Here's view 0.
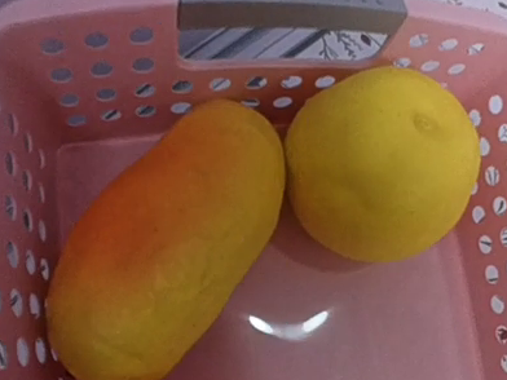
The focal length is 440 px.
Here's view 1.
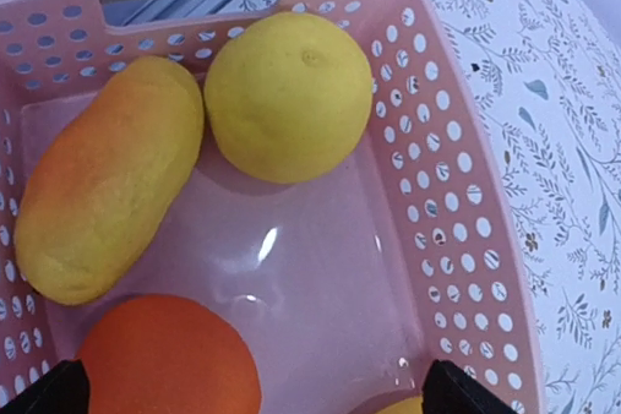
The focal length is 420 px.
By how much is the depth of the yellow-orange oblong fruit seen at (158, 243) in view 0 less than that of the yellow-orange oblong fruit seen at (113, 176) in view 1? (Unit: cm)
2.1
